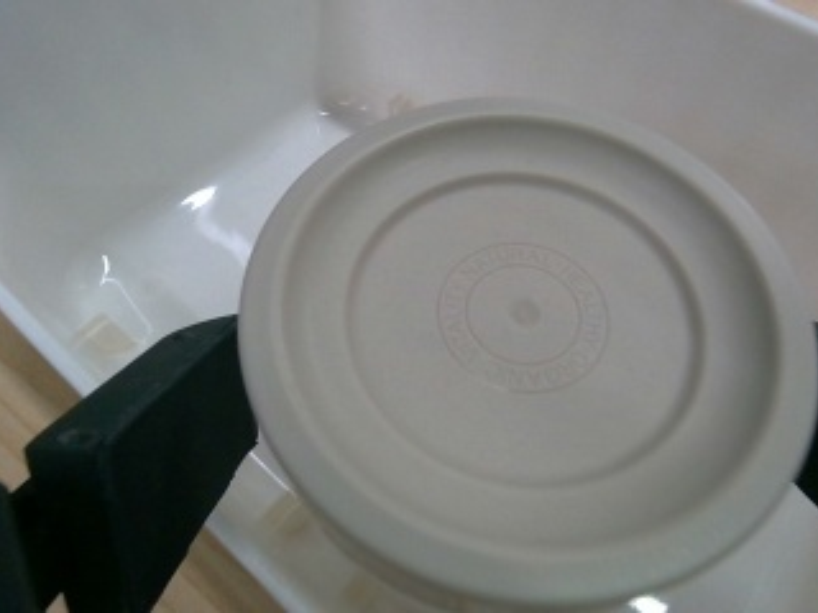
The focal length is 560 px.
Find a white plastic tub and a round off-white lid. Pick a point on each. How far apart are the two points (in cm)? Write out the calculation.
White plastic tub: pixel (139, 118), depth ~ 16.4 cm
Round off-white lid: pixel (530, 363), depth ~ 7.8 cm
Gap across the image ~ 12.2 cm
Depth gap = 16.4 - 7.8 = 8.6 cm
Distance = sqrt(gap across the image**2 + depth gap**2) = sqrt(12.2**2 + 8.6**2) = 14.9 cm
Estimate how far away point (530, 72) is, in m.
0.163
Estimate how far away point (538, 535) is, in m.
0.063
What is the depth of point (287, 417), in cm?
6.6
